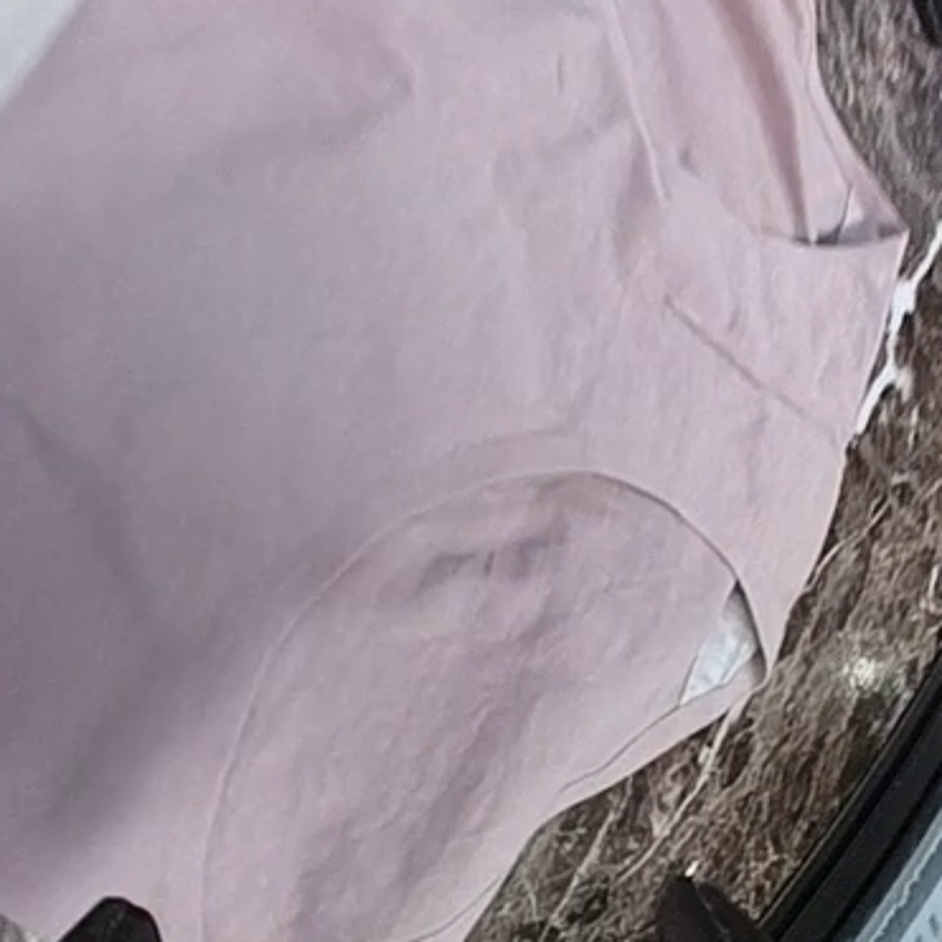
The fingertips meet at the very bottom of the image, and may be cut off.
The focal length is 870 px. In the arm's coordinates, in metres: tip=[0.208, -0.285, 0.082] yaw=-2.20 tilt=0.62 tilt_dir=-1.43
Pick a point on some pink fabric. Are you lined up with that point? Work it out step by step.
Pink fabric: at (374, 354)
Spot straight below the gripper: (241, 776)
Error right in the image: about 0.028 m
Error up in the image: about 0.077 m
Image right, in the arm's axes = (cos(yaw), sin(yaw)) = (cos(-2.20), sin(-2.20)) = (-0.589, -0.808)
Image up, in the arm's axes = (-sin(yaw), cos(yaw)) = (0.808, -0.589)
Move = error right * image right + error up * image up = 0.028 * (-0.589, -0.808) + 0.077 * (0.808, -0.589) = (0.046, -0.068) m
Target = tip + move = (0.208, -0.285) + (0.046, -0.068) = (0.254, -0.353) m
Length of the move = sqrt(0.046^2 + (-0.068)^2) = 0.082 m
Lined up (within 0.02 m)? 0.082 >= 0.02, so no
